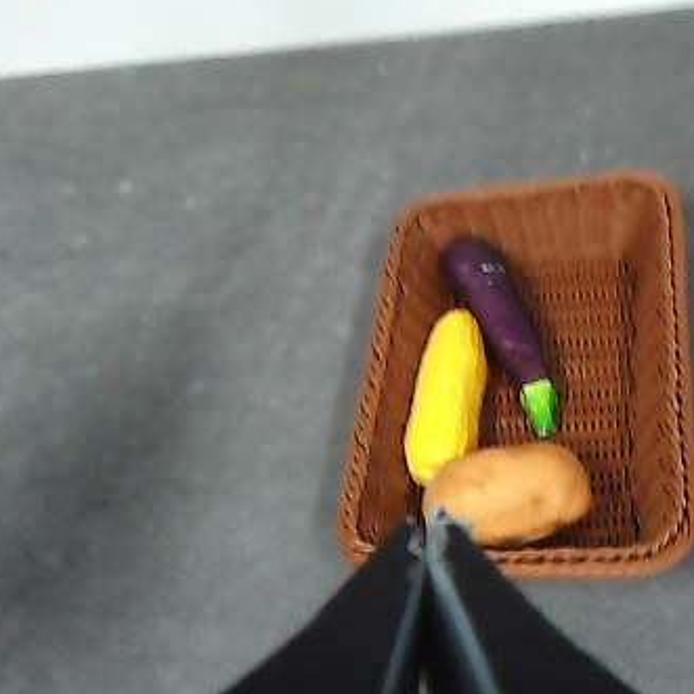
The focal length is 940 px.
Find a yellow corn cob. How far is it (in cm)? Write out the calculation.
Position in the image: (447, 393)
Endpoints: (415, 393), (481, 403)
Span in pixels = sqrt((481 - 415)^2 + (403 - 393)^2) = 67 px
Real span: about 4.0 cm
Distance = focal length * real span / span in pixels = 940 * 4.0 / 67 = 56.1 cm
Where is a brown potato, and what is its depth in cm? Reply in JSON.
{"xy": [506, 493], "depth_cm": 49.8}
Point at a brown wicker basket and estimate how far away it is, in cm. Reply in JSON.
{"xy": [632, 277], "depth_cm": 63.5}
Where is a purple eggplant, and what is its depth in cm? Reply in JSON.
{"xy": [495, 298], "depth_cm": 60.2}
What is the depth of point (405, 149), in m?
0.795
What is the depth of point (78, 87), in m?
0.981
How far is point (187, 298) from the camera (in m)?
0.749
